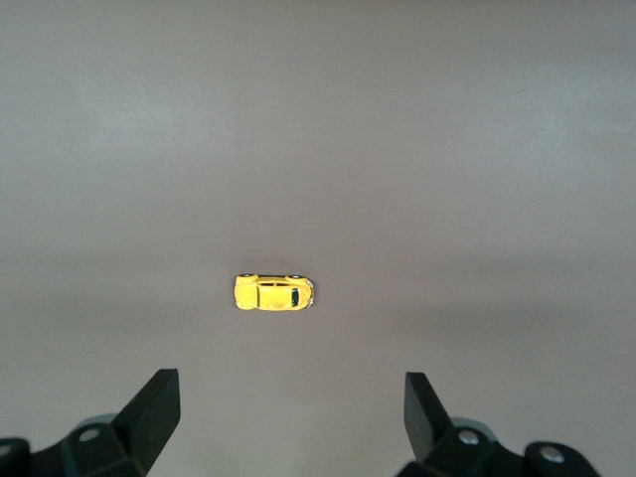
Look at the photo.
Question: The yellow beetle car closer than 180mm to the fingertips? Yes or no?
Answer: No.

